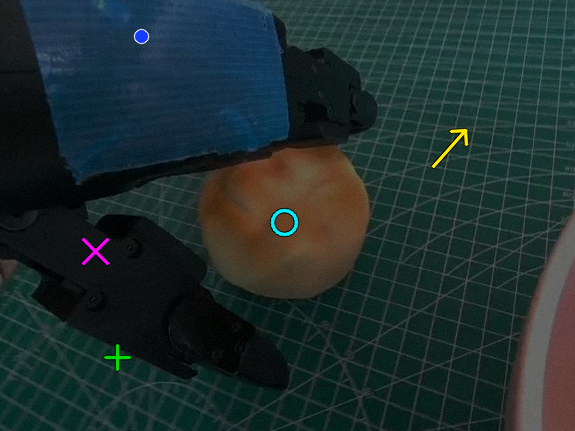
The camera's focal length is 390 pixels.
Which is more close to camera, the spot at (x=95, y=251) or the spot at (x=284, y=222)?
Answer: spot at (x=95, y=251)
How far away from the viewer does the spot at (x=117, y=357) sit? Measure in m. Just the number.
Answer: 0.180
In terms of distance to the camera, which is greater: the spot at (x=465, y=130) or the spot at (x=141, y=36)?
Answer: spot at (x=465, y=130)
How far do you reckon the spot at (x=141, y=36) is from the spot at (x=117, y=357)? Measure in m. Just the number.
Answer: 0.162
